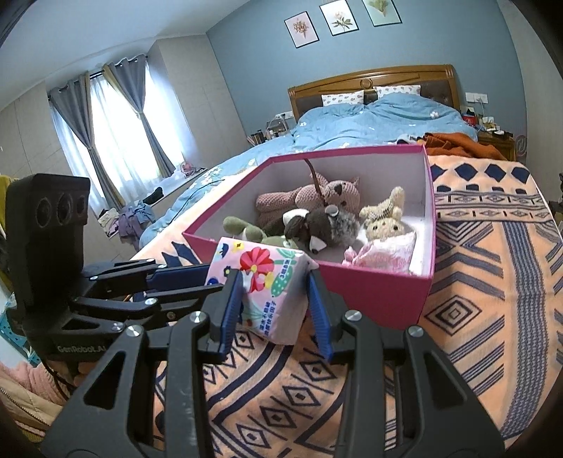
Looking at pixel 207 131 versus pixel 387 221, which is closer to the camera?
pixel 387 221

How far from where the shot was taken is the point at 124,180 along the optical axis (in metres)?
2.044

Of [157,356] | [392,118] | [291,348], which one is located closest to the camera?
[157,356]

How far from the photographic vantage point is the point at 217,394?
0.567ft

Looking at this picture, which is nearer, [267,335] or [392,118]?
[267,335]

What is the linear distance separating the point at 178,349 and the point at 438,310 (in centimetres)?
23.7

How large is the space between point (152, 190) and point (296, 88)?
202.9cm

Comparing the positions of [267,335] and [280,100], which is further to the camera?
[280,100]

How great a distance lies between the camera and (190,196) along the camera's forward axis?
3.855 feet

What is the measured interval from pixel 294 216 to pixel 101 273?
0.807 feet

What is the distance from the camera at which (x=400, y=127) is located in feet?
3.600

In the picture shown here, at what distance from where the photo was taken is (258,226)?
40.1cm

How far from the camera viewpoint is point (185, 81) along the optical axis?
2089 mm

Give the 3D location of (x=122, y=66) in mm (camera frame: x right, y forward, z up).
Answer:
(-1835, 1637, 1888)

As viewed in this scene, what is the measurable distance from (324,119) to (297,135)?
302 mm

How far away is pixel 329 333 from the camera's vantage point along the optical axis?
0.230 ft

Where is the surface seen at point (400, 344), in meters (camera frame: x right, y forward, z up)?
(0.047, 0.060, -0.046)

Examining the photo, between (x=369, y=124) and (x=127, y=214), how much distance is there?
227.8 centimetres

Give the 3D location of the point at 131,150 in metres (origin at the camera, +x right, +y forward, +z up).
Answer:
(-1.637, 2.032, 0.821)

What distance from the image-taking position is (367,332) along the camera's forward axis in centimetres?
6.5

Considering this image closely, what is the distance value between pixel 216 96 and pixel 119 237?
2.096 meters

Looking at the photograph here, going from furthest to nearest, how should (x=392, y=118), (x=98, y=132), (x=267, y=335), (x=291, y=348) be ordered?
1. (x=98, y=132)
2. (x=392, y=118)
3. (x=291, y=348)
4. (x=267, y=335)

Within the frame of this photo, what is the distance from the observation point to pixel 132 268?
147 millimetres
